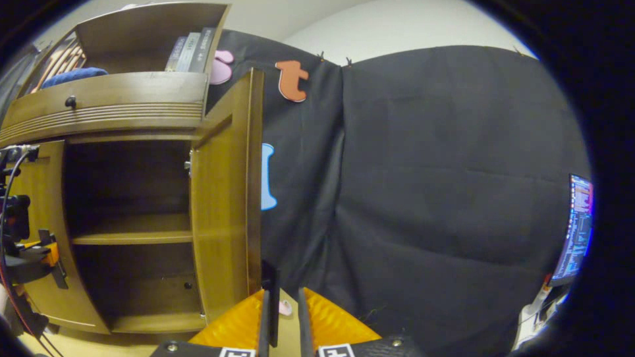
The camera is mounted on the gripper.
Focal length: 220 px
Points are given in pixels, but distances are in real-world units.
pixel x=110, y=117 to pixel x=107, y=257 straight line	60.2 centimetres
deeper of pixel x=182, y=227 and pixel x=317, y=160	pixel x=317, y=160
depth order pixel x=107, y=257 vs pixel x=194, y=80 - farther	pixel x=107, y=257
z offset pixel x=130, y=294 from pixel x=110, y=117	14.5 centimetres
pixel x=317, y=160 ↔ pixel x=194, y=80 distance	70.8 centimetres
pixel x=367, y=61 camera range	99.7 centimetres
